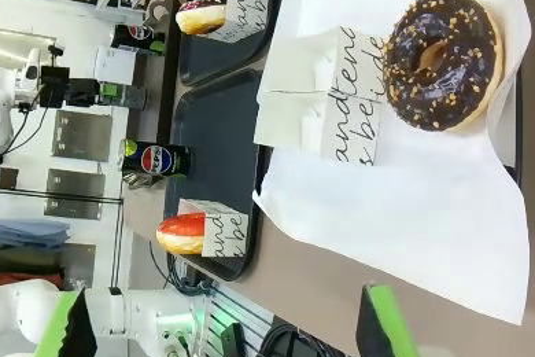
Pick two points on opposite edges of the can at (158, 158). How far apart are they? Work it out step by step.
Real size ≈ 10.9 cm
Edges: (121, 155), (189, 162)
Size in the image = √((189 − 121)² + (162 − 155)²) = 68 px
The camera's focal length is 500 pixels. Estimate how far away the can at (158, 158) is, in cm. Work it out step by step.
Depth = focal length × real size ÷ size in the image = 500 × 10.9 ÷ 68 = 80.1 cm
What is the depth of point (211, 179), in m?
0.70
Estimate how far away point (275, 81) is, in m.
0.46
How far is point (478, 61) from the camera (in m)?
0.26
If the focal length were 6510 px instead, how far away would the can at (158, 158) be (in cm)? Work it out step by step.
Depth = focal length × real size ÷ size in the image = 6510 × 10.9 ÷ 68 = 1043.5 cm
